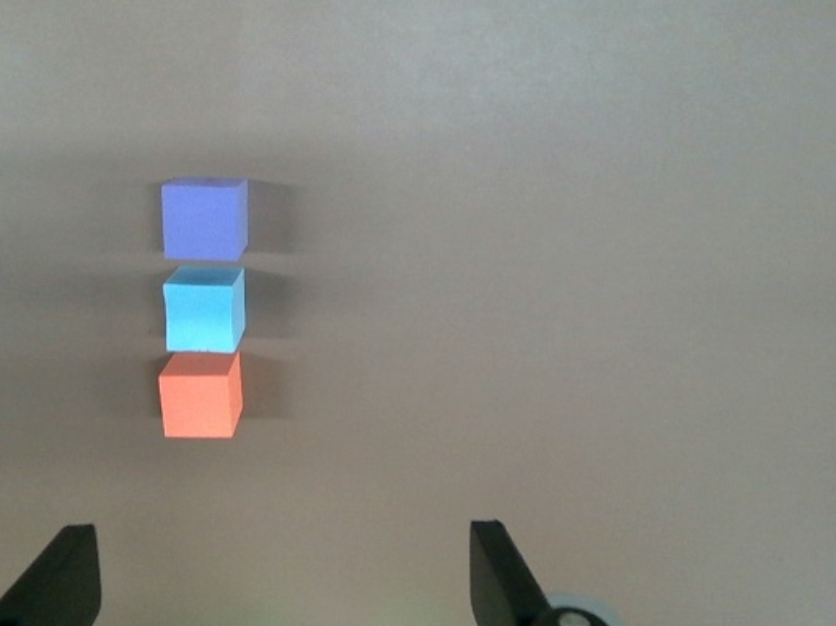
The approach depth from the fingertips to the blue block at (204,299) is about 37.7 centimetres.
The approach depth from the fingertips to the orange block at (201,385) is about 38.7 centimetres.
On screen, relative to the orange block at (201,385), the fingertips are lower.
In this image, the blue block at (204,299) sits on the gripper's left.
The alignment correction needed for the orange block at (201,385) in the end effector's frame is 9.6 centimetres left and 5.8 centimetres down.
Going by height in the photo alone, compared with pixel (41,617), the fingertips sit higher.
